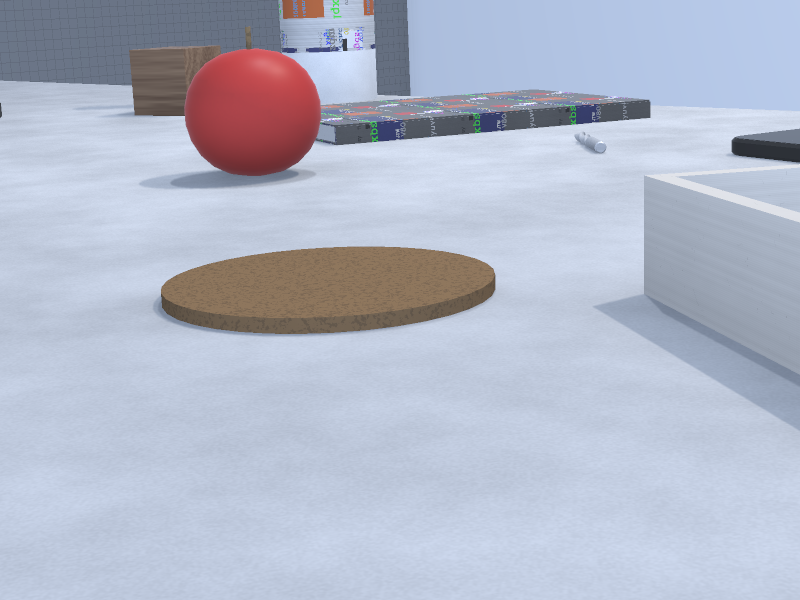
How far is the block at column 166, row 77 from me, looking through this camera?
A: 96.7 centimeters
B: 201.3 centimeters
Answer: A: 96.7 centimeters
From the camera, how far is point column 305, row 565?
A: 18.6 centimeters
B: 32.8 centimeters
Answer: A: 18.6 centimeters
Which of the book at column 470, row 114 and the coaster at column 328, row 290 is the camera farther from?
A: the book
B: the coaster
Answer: A: the book
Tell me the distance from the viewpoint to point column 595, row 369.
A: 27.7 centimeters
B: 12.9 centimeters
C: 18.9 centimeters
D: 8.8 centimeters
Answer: A: 27.7 centimeters
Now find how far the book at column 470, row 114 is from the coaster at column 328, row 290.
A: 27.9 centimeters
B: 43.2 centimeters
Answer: B: 43.2 centimeters
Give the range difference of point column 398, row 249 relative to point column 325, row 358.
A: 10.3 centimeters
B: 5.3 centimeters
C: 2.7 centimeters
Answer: A: 10.3 centimeters
